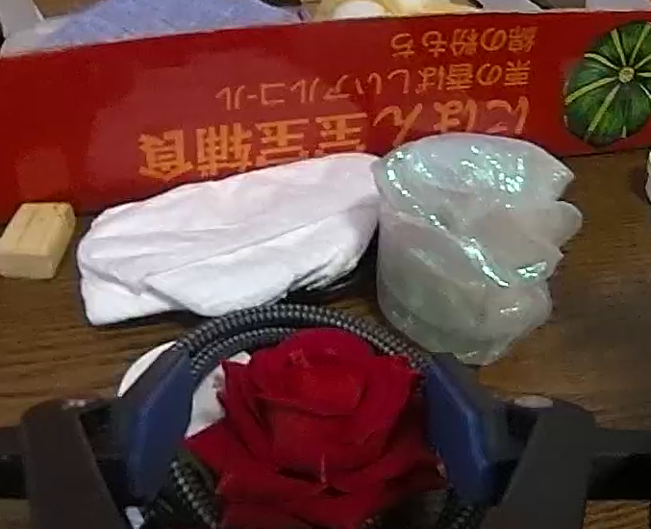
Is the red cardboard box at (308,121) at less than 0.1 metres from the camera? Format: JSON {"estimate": false}
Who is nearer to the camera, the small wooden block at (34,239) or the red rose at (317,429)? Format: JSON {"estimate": "red rose"}
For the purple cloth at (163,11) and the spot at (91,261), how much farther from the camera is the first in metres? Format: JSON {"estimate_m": 0.095}
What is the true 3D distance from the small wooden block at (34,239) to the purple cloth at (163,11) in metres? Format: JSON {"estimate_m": 0.146}
